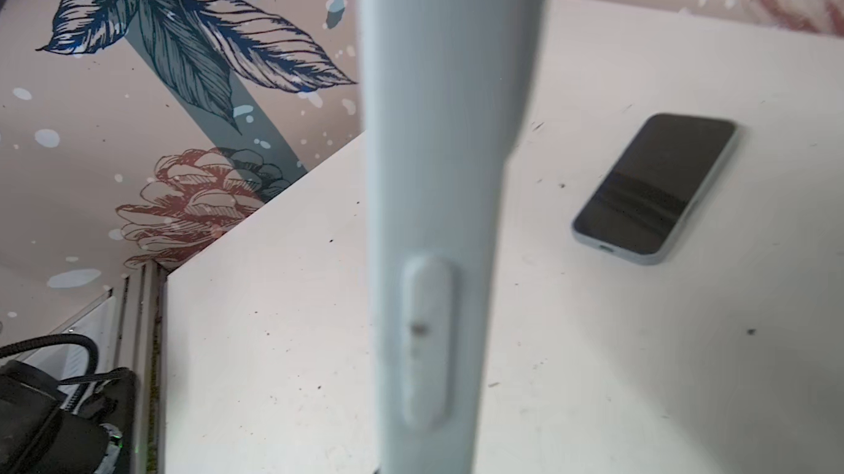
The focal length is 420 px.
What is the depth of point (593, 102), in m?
0.446
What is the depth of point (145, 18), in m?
0.506
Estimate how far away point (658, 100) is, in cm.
40.8
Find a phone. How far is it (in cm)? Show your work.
Position in the image: (630, 220)
Opposite edges: (620, 158), (693, 204)
Span in the image = sqrt((693 - 620)^2 + (204 - 158)^2) = 86 px
Real span: about 7.2 cm
Depth = focal length * real span / span in the image = 420 * 7.2 / 86 = 35.2 cm
